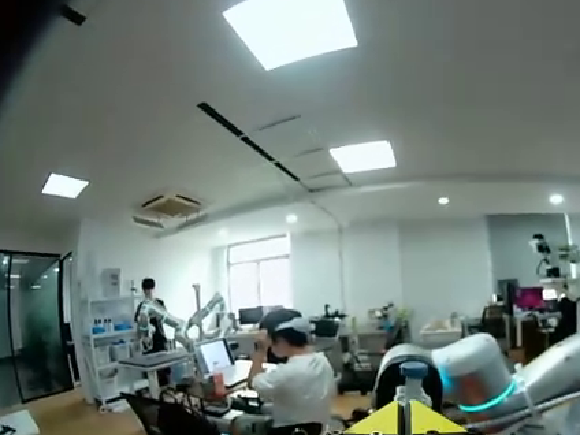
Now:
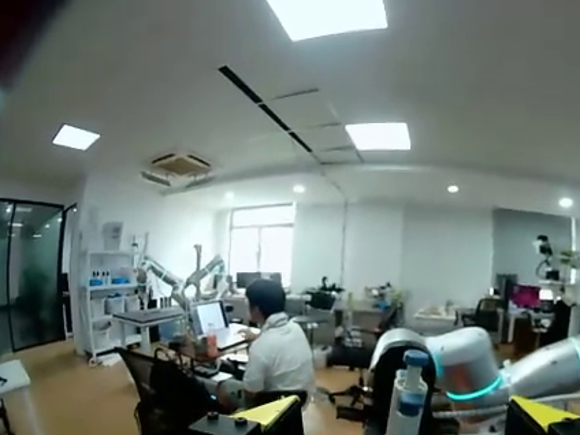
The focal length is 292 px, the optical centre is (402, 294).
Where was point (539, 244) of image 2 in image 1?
[536, 243]
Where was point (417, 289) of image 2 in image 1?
[421, 305]
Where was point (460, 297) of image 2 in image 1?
[464, 308]
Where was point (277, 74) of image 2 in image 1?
[255, 105]
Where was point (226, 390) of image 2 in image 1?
[240, 426]
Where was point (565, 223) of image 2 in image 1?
[559, 220]
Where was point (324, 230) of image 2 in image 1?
[321, 257]
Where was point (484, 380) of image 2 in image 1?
[498, 388]
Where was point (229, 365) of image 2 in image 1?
[240, 402]
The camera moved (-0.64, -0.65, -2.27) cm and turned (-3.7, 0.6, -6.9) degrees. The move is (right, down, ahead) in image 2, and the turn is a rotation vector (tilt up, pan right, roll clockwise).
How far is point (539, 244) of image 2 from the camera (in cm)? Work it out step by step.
In image 1: (536, 243)
Lens distortion: too large to triangulate
Depth ~ 187.2 cm
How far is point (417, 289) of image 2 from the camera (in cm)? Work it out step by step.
In image 1: (421, 305)
Lens distortion: small
Without the rotation = (421, 305) rotated by (3.7, -0.6, 6.9) degrees = (418, 288)
Shift in x = 418 - 417 = 1 px, too small to triangulate
Depth ~ 495.7 cm
